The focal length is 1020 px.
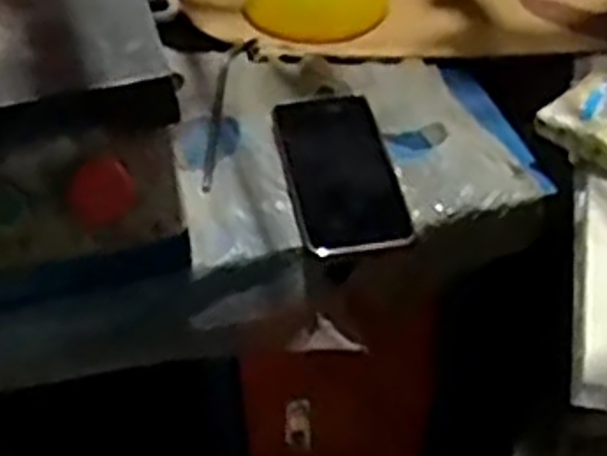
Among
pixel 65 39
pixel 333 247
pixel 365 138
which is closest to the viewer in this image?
pixel 65 39

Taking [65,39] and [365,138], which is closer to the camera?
[65,39]

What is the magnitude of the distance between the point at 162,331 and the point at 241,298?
0.207 feet

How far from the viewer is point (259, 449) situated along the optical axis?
1.19m

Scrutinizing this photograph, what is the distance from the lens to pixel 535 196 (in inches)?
30.11

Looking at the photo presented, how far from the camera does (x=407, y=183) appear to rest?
769 millimetres

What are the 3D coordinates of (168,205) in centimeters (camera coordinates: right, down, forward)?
(-9.2, -1.5, 68.8)

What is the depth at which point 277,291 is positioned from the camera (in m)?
0.74

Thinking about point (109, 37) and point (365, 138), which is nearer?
point (109, 37)

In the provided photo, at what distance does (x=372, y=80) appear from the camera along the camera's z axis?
0.85 metres

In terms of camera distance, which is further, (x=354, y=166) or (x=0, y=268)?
(x=354, y=166)

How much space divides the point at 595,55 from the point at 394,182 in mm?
226

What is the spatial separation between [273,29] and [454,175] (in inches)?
10.01

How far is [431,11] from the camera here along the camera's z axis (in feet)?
3.02

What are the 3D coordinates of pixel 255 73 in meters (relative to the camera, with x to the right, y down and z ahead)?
(-0.041, -0.130, 0.869)

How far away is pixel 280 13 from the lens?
0.93 metres

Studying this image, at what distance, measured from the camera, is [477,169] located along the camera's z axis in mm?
775

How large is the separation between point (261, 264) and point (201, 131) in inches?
6.05

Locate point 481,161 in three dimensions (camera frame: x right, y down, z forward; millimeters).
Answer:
(133, -50, 779)

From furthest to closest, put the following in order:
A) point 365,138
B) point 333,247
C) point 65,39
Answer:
point 365,138 > point 333,247 > point 65,39

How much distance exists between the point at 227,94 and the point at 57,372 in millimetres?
271

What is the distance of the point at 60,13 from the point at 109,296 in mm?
198

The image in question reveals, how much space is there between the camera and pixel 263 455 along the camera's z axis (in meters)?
1.19
